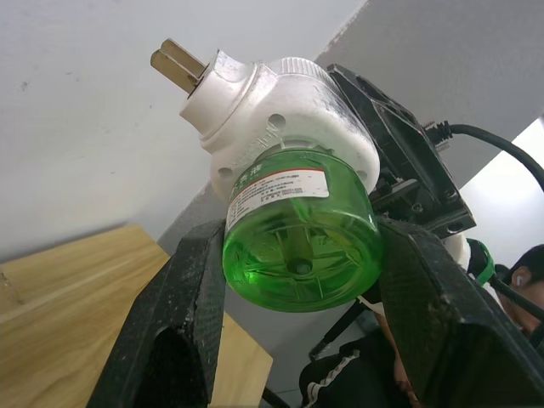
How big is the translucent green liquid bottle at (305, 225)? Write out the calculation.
Real size ≈ 4.8 cm
Opposite edges: (296, 311), (314, 151)
Size in pixels = √((314 − 296)² + (311 − 151)²) = 161 px
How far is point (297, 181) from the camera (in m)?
0.086
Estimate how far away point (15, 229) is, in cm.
31.2
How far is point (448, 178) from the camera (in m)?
0.125
